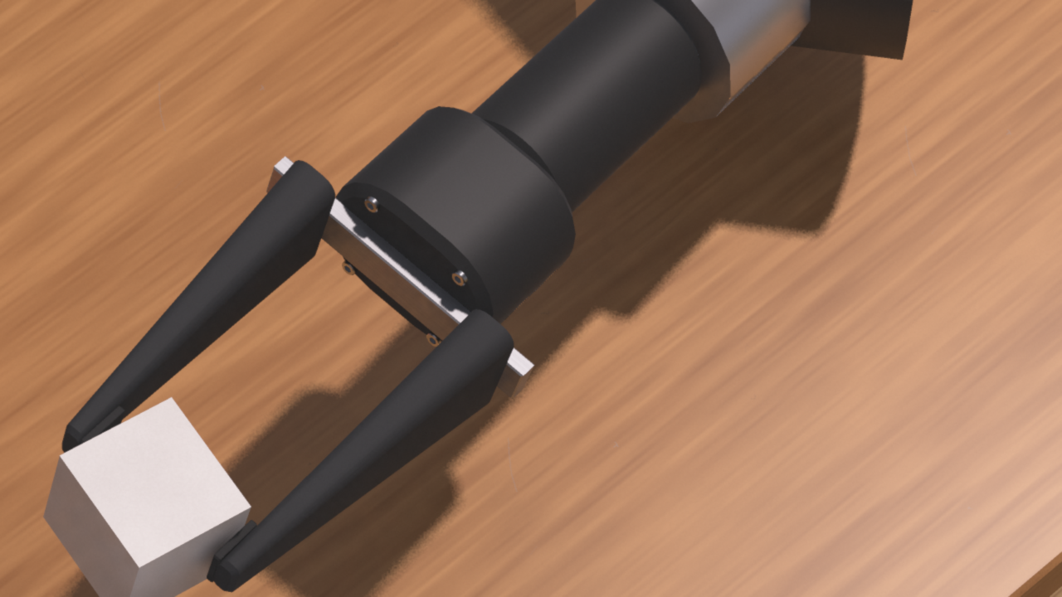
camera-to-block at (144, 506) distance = 1.15 m
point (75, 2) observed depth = 1.41 m
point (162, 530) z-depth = 1.15 m
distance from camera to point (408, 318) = 1.25 m
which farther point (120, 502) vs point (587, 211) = Point (587, 211)
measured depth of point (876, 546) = 1.32 m
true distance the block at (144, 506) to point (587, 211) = 0.27 m
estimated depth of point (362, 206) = 1.23 m
